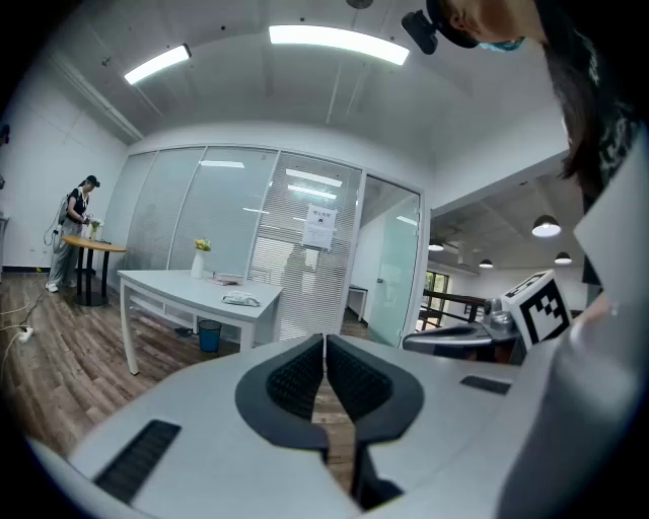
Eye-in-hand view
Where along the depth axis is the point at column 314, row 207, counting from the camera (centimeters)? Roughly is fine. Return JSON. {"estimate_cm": 173}
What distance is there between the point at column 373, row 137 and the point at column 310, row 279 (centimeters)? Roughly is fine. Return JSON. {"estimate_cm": 227}
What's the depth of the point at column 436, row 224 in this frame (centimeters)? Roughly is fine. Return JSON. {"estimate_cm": 296}
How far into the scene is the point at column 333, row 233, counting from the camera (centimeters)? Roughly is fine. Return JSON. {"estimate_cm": 175}
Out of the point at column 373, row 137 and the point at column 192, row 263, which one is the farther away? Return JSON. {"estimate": "point at column 373, row 137"}
